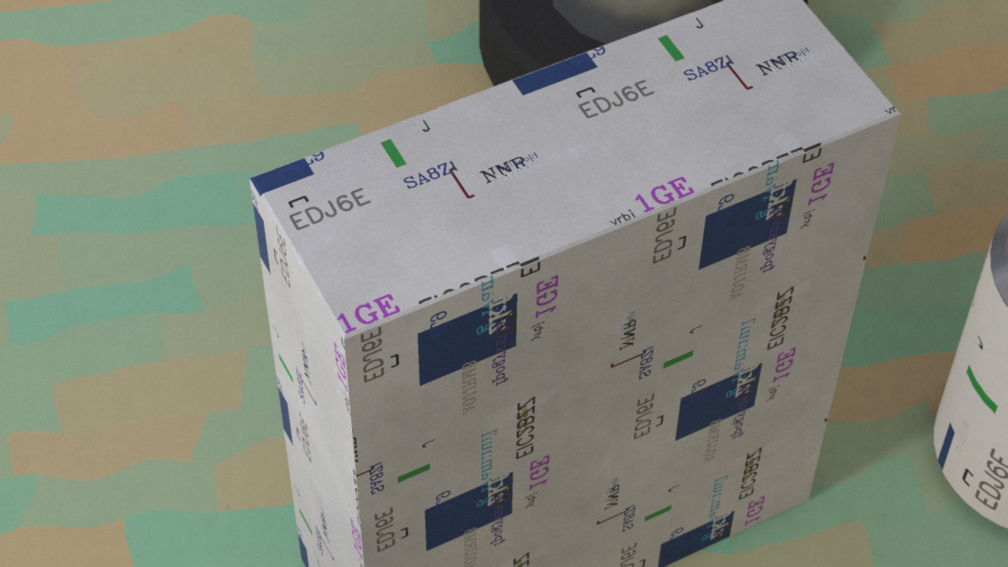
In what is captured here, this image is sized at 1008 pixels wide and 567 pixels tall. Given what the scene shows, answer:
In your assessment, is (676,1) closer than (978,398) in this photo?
No

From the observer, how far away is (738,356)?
0.609 m

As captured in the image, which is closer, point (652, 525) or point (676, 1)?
point (652, 525)

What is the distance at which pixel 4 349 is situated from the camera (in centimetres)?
74.6

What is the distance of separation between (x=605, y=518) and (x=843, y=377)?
139 mm

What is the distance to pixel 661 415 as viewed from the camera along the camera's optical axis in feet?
2.009

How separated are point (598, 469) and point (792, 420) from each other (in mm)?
76

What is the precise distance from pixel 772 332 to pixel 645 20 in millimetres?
209

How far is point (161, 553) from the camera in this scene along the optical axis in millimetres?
694

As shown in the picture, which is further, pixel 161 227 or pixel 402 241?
pixel 161 227

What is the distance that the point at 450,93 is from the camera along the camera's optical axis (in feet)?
2.710

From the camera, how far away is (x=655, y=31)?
57.0cm

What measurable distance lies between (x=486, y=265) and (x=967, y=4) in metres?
0.412

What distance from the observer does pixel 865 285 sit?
76.8 centimetres

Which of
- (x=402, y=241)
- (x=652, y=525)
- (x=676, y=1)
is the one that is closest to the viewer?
(x=402, y=241)

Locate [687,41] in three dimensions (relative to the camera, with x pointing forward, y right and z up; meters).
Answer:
(0.568, 0.051, 0.067)

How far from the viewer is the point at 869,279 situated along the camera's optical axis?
769 mm

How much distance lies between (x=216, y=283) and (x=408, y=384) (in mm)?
248

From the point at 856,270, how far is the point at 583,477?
10.2 cm

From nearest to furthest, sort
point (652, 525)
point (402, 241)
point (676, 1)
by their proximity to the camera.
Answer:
point (402, 241) → point (652, 525) → point (676, 1)

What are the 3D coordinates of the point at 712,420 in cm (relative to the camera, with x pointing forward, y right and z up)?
(63.1, 6.4, -4.2)

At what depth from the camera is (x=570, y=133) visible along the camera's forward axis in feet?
1.792

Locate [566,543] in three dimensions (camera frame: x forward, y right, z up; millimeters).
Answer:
(644, 20, -82)
